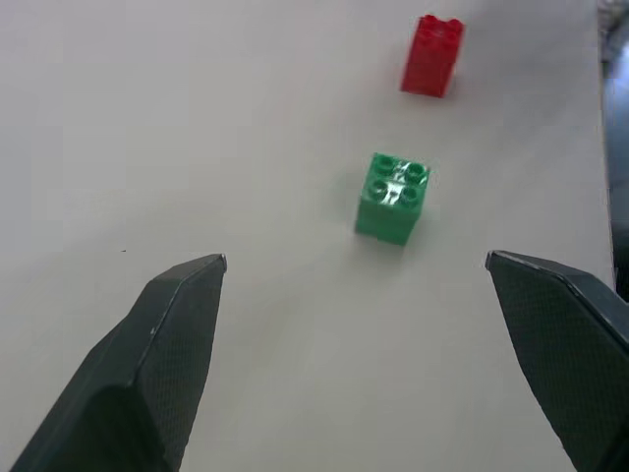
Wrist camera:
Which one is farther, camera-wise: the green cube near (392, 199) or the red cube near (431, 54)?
red cube
